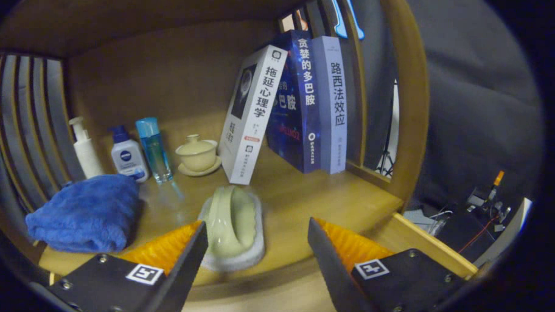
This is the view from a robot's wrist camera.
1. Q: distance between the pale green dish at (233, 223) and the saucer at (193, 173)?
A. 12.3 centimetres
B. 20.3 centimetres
B
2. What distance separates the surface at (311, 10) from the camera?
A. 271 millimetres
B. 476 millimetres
A
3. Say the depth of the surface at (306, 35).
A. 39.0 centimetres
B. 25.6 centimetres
B
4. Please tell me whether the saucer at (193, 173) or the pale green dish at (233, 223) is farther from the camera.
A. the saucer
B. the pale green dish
A
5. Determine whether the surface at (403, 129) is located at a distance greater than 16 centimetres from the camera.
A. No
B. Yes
B
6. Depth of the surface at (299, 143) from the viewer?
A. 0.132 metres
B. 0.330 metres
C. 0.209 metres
B
